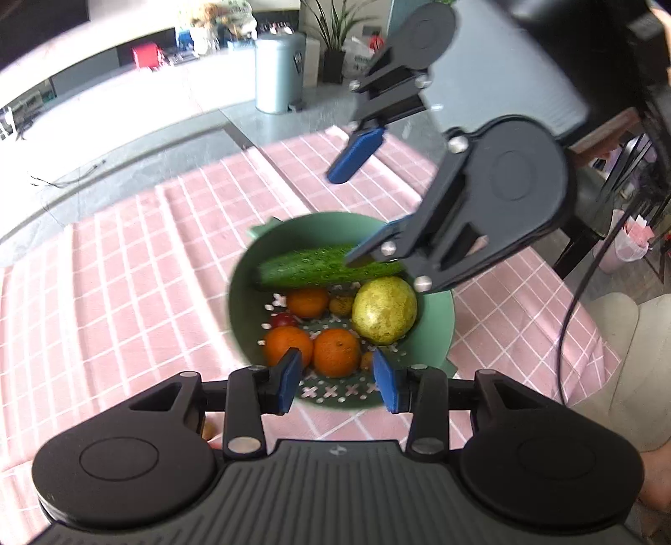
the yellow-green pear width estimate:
2.4 in.
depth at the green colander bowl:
9.8 in.
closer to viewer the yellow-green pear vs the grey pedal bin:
The yellow-green pear.
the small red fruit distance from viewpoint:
11.8 in.
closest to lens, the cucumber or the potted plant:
The cucumber.
